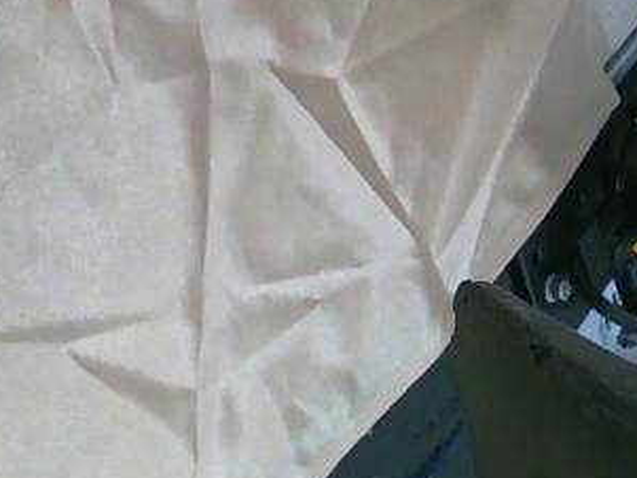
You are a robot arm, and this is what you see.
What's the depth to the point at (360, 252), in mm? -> 335
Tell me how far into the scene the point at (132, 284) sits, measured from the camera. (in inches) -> 10.3
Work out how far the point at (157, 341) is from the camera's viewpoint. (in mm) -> 271
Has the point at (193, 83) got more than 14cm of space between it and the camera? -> yes
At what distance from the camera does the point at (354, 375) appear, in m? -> 0.342
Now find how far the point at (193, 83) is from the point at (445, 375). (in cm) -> 17.7
